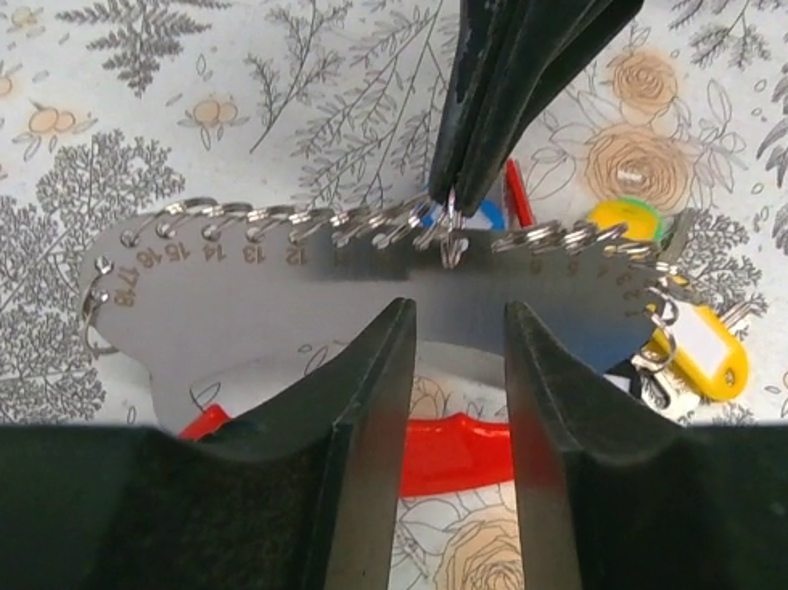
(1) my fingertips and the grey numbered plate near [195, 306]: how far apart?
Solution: 3.1in
